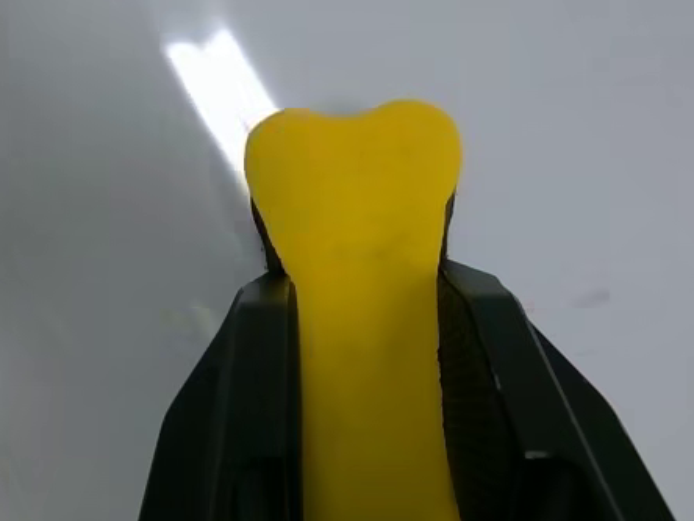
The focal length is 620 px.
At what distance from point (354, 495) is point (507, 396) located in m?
0.030

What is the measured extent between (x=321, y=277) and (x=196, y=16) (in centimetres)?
6.2

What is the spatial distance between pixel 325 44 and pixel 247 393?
0.079 meters

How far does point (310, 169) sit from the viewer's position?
9.4 centimetres

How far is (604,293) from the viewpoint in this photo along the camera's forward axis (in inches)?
4.83

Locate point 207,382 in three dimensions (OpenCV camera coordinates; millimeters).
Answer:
(-16, 14, 70)

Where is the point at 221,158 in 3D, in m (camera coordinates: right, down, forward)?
(-0.024, -0.019, 0.114)

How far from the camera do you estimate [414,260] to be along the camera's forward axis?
0.092 meters

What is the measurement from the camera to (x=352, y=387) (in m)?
0.088

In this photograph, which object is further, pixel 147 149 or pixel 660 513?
pixel 147 149

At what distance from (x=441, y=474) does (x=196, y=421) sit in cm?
3.9

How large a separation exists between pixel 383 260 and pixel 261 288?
0.062 ft

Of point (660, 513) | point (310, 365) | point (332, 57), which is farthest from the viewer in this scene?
point (332, 57)

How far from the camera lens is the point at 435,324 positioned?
91 mm

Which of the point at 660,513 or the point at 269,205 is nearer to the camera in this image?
the point at 660,513

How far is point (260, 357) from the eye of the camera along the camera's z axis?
0.070m

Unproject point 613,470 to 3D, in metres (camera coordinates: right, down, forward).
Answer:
(0.027, 0.021, 0.064)

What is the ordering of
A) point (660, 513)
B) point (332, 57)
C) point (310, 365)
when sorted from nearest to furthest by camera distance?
point (660, 513)
point (310, 365)
point (332, 57)

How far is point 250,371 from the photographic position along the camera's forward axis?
0.069 m

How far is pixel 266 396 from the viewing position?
6.6 centimetres

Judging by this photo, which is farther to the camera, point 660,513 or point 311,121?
point 311,121

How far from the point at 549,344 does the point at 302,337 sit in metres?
0.033

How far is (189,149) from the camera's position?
11.4 cm
